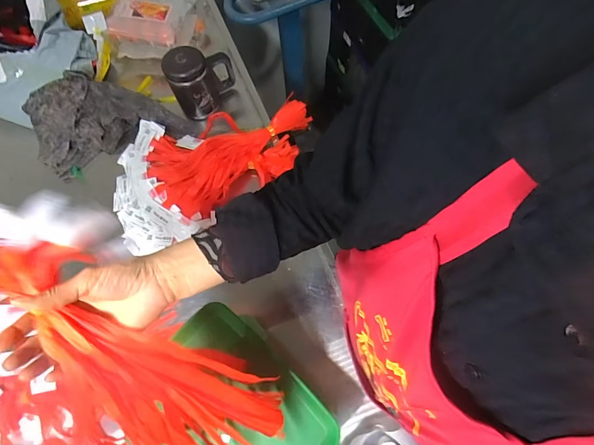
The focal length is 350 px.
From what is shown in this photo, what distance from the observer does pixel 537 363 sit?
0.199 metres

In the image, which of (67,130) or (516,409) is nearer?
(516,409)

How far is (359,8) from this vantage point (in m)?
1.137

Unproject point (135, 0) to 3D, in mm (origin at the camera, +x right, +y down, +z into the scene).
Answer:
(-403, -557, 869)

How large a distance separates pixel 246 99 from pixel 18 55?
0.518 metres

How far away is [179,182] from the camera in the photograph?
2.398 ft

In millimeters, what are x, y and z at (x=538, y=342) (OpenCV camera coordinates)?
(134, 66, 193)

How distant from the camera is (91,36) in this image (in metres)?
0.866

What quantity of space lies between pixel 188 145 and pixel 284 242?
0.517 metres

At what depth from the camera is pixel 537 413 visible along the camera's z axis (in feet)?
0.678

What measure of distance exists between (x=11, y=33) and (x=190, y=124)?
499mm

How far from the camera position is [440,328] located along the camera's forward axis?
243 millimetres

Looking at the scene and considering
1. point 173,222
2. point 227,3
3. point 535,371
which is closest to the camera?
point 535,371

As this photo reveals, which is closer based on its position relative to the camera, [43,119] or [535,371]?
[535,371]

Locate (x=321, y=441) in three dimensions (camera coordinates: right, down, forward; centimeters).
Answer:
(3.6, 31.9, 50.6)

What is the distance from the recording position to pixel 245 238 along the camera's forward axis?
15.34 inches

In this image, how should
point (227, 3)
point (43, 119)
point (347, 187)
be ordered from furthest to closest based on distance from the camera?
point (227, 3) → point (43, 119) → point (347, 187)

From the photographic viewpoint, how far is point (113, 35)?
2.807 ft

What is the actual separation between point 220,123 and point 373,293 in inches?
26.52

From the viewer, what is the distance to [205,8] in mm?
990

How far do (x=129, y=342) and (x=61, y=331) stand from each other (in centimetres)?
6.3

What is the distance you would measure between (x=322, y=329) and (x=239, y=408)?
0.268 m

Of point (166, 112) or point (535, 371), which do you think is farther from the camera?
point (166, 112)
